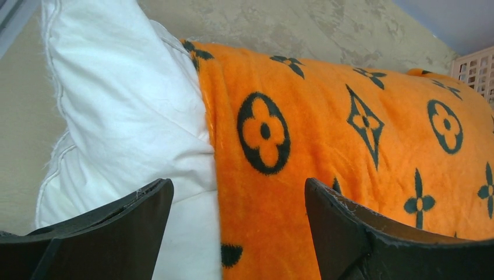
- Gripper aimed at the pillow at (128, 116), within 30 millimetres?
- no
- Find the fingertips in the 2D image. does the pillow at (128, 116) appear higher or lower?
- In the 2D image, the pillow at (128, 116) appears higher than the fingertips.
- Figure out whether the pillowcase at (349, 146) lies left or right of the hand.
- Right, judging by the image.
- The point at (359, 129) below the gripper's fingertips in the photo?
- No.
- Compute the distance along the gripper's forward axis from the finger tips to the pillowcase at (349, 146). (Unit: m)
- Roughly 0.064 metres ahead of the tips.
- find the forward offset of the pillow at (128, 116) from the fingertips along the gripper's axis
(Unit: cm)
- 4.0 centimetres forward.
